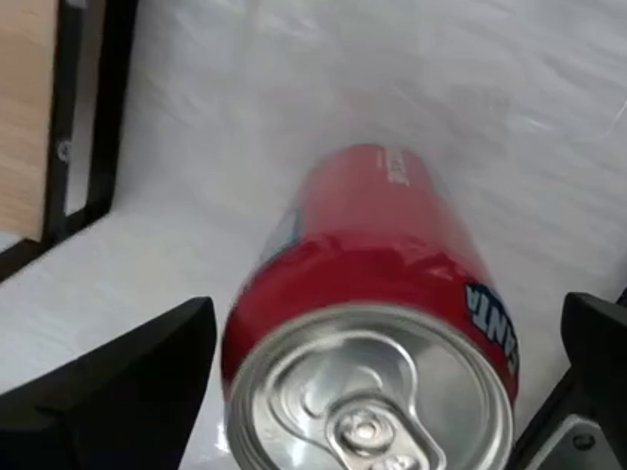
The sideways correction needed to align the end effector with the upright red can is 6 millimeters left.
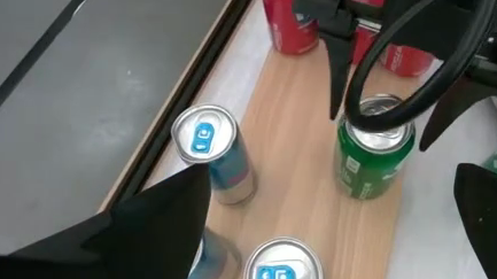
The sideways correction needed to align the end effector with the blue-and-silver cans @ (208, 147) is 77 millimeters left.
